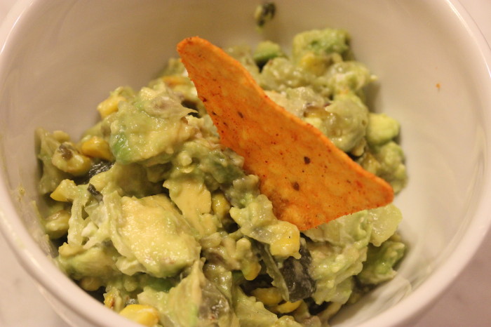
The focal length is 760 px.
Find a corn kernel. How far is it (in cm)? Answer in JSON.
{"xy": [286, 307], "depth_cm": 17.4}
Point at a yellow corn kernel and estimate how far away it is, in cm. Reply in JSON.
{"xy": [71, 160], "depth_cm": 18.4}
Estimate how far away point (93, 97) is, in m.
0.208
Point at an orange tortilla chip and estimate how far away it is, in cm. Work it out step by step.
Position in the image: (278, 144)
Edge pixels: (177, 47), (354, 211)
Size in pixels = sqrt((354 - 177)^2 + (211 - 47)^2) = 241 px
Actual size ≈ 5.4 cm
Depth = focal length * actual size / size in pixels = 760 * 5.4 / 241 = 17.0 cm
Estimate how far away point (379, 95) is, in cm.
21.6
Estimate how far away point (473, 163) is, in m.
0.176
